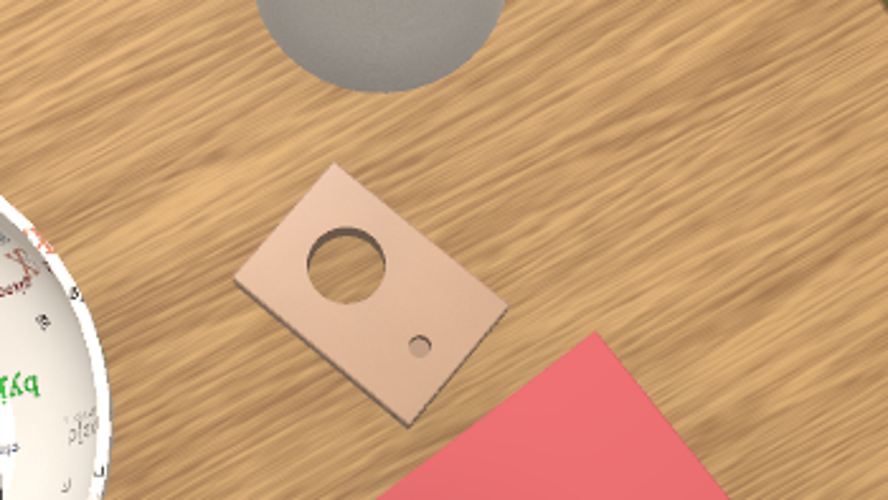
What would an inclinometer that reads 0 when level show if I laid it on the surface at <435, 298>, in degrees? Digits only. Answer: 0
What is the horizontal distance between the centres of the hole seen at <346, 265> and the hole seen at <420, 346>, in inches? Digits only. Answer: 1
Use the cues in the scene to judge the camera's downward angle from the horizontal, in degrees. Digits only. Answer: 77
